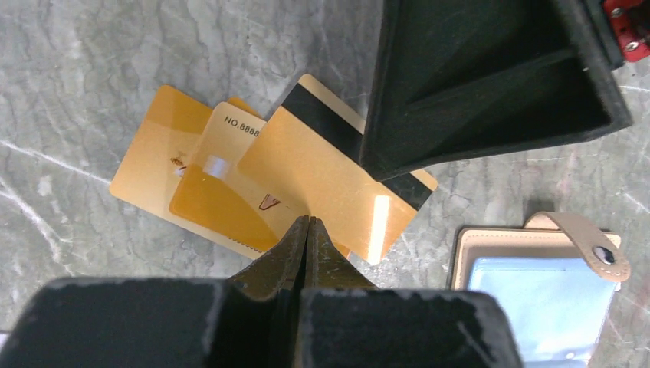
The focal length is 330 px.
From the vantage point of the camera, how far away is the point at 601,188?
19.1 centimetres

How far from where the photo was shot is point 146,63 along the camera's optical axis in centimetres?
13.7

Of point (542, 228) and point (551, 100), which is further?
point (542, 228)

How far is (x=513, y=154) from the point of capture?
176 millimetres

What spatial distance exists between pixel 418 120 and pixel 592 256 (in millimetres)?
113

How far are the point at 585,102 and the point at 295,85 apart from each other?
0.105 metres

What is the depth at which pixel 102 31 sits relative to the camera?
13.3cm

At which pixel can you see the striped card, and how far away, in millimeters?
(322,176), 156 millimeters

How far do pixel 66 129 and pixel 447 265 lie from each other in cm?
19.3

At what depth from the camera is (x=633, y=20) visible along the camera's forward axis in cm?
7.6

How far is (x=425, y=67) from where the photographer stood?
0.094 m

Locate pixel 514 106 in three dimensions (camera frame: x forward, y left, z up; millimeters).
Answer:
(93, -54, 22)

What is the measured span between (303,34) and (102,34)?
0.270ft

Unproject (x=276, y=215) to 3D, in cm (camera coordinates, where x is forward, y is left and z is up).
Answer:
(15.6, 2.3, -1.4)

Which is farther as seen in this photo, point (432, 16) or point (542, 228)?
point (542, 228)

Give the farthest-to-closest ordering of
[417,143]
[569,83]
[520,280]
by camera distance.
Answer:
[520,280]
[417,143]
[569,83]

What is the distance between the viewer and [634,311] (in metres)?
0.213

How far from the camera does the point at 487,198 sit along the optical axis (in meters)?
0.178
